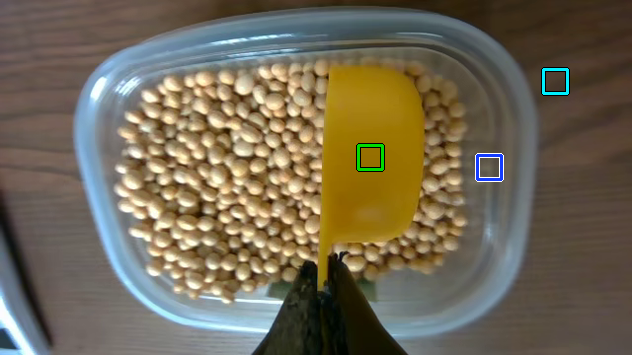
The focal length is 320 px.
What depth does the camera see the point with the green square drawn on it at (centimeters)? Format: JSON {"result_cm": 9.3}
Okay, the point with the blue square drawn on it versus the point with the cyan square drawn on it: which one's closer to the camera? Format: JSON {"result": "point with the blue square drawn on it"}
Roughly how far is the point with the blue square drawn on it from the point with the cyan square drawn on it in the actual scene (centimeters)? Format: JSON {"result_cm": 8.2}
